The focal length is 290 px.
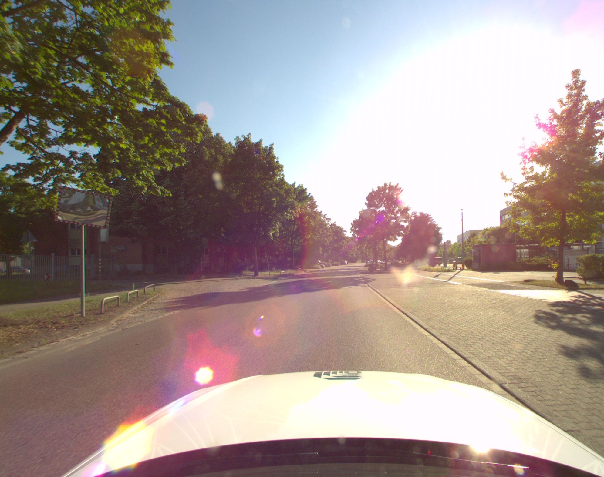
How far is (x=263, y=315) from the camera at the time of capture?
8.42 metres

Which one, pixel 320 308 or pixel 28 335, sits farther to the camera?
pixel 320 308

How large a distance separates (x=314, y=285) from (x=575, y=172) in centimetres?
1451

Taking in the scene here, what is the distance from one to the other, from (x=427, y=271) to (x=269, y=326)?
1098 inches

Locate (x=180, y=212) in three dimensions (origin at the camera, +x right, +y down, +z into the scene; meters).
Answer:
(-11.04, -2.28, 29.02)

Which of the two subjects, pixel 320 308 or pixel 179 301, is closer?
pixel 320 308

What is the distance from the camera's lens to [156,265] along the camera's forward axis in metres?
43.5

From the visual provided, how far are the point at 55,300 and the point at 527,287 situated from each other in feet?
65.8

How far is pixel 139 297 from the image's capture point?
13.1m

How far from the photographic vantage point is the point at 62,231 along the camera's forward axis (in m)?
44.3

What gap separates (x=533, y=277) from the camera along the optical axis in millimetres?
16615

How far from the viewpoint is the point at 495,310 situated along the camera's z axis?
7.55 meters

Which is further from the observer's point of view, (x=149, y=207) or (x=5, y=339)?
(x=149, y=207)

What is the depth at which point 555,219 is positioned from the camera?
12.6m

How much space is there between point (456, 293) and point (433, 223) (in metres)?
55.7

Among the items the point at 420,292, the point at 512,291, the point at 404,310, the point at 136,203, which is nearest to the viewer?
the point at 404,310

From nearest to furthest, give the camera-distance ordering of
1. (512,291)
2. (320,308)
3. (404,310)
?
(404,310) < (320,308) < (512,291)

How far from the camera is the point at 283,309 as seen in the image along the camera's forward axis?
30.6 feet

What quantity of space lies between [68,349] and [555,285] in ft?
54.8

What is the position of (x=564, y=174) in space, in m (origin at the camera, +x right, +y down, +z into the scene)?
(10.84, -2.62, 11.23)

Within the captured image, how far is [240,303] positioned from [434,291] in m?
8.71

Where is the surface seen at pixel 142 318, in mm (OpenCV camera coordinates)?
(-4706, 2383, 9254)

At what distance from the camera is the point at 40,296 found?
13.7 meters
